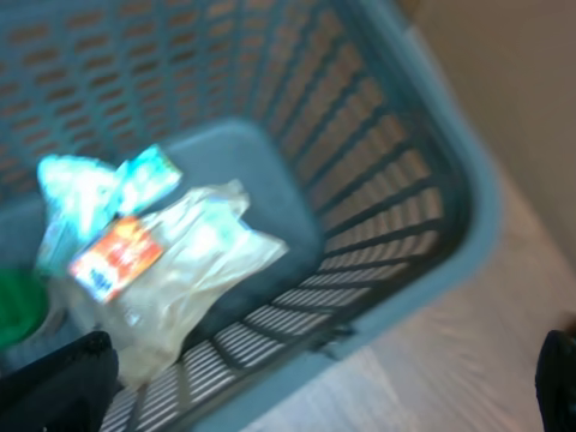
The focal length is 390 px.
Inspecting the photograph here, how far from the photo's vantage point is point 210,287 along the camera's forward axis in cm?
40.7

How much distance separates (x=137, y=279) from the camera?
40.3cm

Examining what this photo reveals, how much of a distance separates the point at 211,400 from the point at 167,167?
0.287 metres

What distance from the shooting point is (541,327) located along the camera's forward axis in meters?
0.576

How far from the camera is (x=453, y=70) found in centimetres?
65.9

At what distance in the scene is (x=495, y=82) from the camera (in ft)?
1.982

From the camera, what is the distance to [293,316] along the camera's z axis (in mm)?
345

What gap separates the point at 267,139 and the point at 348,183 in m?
0.153

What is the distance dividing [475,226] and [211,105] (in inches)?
12.18

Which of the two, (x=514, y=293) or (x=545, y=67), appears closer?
(x=545, y=67)

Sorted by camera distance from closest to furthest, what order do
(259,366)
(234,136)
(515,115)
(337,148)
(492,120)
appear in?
(259,366) → (337,148) → (234,136) → (515,115) → (492,120)

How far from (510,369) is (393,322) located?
443mm

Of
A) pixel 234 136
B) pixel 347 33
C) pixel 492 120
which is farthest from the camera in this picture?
pixel 492 120

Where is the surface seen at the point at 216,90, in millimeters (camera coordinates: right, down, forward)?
(-76, -134, 419)

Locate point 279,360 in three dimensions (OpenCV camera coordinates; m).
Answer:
(-0.005, 0.084, 0.227)

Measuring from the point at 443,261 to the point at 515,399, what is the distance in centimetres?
42.4

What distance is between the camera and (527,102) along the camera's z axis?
0.573 m

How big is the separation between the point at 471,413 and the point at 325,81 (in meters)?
0.471

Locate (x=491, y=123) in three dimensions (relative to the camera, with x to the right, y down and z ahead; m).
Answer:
(0.345, -0.158, 0.643)

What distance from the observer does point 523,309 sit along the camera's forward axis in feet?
1.894

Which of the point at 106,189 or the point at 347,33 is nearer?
the point at 347,33

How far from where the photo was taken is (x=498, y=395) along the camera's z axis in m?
0.529

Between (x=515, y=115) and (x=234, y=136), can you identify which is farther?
(x=515, y=115)
